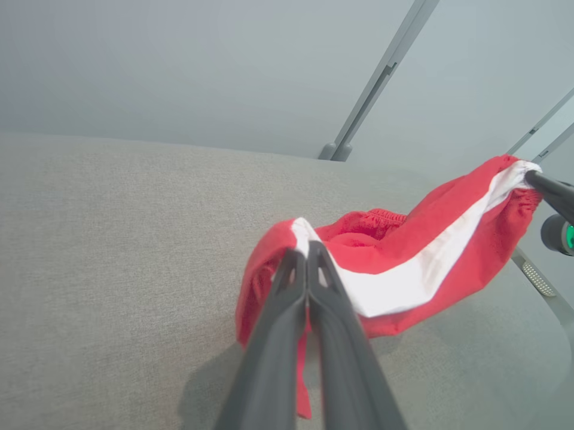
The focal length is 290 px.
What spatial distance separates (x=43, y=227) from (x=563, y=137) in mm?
1576

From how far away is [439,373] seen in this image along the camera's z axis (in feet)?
1.069

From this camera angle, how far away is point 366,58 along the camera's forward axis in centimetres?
70.1

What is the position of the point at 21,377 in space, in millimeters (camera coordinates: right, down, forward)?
(-170, 104, 193)

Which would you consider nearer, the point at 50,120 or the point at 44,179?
the point at 44,179

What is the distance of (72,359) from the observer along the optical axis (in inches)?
8.26

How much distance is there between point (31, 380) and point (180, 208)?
0.611ft

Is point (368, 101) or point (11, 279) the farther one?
point (368, 101)

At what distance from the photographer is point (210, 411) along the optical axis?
22.1 cm

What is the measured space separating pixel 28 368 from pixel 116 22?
20.44 inches

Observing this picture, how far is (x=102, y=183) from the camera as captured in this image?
32.2 centimetres

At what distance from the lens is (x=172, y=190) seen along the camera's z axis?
0.349 metres

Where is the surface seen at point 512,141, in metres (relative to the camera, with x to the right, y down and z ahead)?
(1.017, -0.335, 1.245)

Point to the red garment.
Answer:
(436, 239)

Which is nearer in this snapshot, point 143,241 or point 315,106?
point 143,241

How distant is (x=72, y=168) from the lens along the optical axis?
32.2 cm

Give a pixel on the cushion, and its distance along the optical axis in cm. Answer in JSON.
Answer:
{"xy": [79, 239], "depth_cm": 26.8}

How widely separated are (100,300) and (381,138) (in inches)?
35.78

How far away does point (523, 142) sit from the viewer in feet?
4.028
